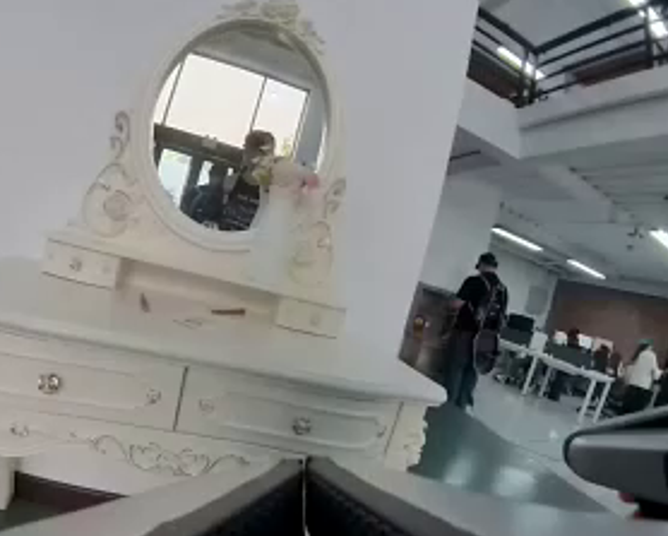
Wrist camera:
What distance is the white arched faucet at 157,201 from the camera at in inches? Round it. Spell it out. no white arched faucet in view
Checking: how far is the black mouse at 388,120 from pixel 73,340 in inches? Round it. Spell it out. not in this picture
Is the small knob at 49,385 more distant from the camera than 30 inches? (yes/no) no
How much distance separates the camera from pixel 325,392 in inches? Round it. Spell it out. twenty-three inches
